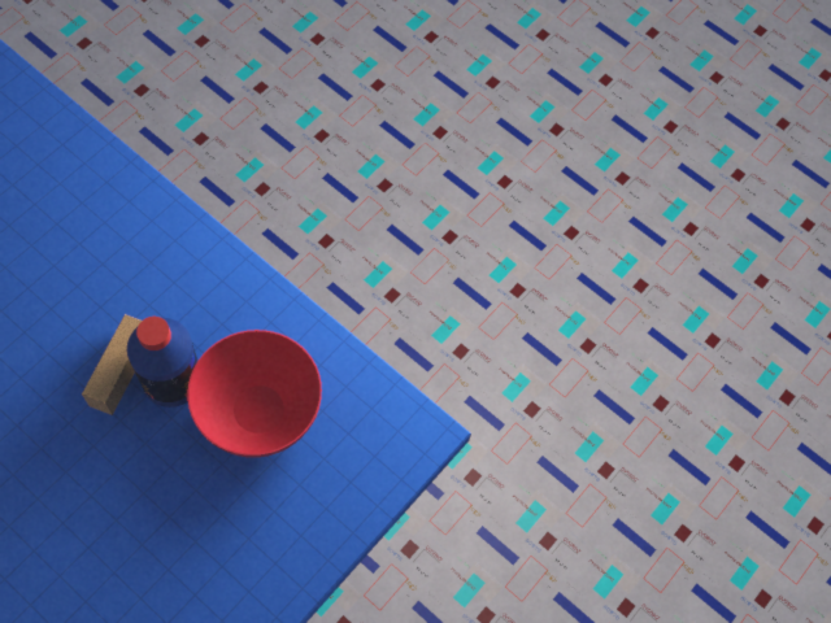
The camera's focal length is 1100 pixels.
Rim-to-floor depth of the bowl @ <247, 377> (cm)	6 centimetres
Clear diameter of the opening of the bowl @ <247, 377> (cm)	13 centimetres
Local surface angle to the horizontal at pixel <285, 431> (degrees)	40°
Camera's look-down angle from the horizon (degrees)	66°
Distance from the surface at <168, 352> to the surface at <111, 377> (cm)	10 centimetres
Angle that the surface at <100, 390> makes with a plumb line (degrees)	90°
